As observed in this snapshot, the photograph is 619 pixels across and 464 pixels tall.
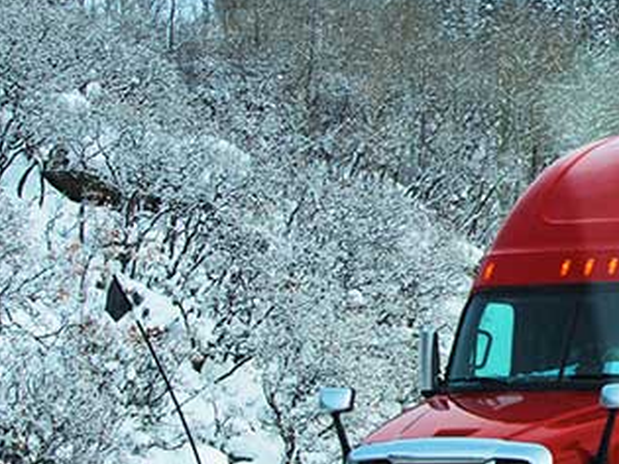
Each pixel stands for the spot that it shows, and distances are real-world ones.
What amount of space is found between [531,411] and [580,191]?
215cm

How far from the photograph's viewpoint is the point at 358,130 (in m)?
58.2

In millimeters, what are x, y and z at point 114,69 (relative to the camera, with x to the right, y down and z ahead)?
(-5431, -4594, 54114)

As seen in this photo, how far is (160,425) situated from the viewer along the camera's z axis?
37450mm

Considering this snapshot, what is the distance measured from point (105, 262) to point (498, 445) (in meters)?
30.2

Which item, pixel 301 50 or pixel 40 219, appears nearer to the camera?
pixel 40 219

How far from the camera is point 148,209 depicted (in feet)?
154

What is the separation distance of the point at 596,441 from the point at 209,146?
3669 cm

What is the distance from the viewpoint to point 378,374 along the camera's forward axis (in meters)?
40.1

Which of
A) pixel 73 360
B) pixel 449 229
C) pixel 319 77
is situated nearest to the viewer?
pixel 73 360

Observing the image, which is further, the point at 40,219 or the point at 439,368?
the point at 40,219

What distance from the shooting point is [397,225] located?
44932mm

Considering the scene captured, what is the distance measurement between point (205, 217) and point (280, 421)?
728 cm

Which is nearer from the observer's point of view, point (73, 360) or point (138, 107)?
point (73, 360)

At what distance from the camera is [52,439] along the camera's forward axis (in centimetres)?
3211

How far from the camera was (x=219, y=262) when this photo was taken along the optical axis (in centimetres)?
4447

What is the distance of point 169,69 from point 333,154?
17.8 ft

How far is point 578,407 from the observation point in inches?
429

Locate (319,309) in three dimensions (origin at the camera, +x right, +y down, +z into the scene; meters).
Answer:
(0.23, 1.70, 40.78)

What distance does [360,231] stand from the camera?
44.1 meters

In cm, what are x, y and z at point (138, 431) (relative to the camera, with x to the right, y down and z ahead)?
(-322, 382, 3611)

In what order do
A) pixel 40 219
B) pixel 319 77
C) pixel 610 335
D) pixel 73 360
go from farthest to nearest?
pixel 319 77
pixel 40 219
pixel 73 360
pixel 610 335

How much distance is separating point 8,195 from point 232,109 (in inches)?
453
